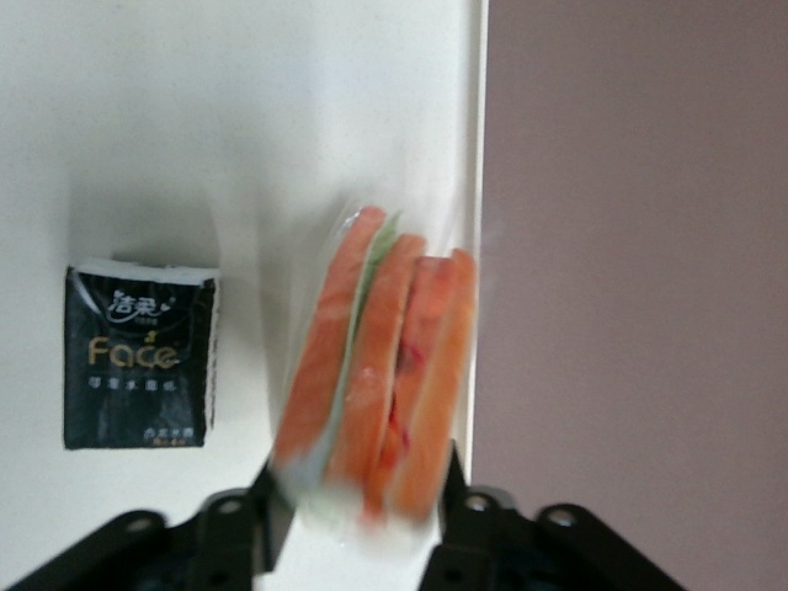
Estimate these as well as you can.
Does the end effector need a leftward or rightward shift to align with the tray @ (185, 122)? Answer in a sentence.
In this image, the tray sits on the gripper's left.
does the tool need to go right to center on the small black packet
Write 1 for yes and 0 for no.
0
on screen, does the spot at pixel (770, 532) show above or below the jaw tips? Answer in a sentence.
The spot at pixel (770, 532) appears below the jaw tips in the picture.
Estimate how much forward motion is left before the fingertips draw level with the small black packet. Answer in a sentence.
Only counting the approach direction, the small black packet is forward of the fingertip plane by 3 cm.
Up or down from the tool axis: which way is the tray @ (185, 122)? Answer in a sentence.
To aim directly at the tray @ (185, 122), the end effector must shift, in its own frame, up.
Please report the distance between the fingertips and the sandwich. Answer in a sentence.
Measured at the fingertips, my distance to the sandwich is 4 cm.
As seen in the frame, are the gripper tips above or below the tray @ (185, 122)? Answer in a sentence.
In the frame, the gripper tips are below the tray @ (185, 122).
